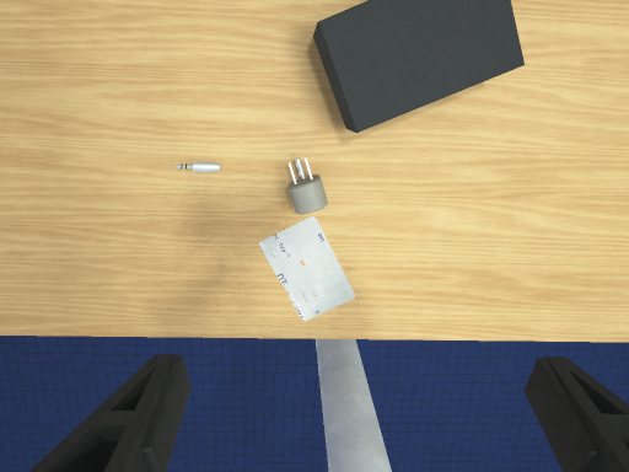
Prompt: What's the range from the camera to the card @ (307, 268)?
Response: 36.9 cm

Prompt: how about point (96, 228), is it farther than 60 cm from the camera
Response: no

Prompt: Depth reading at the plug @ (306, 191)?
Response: 31.4 cm

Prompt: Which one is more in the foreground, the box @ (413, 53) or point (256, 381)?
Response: the box @ (413, 53)

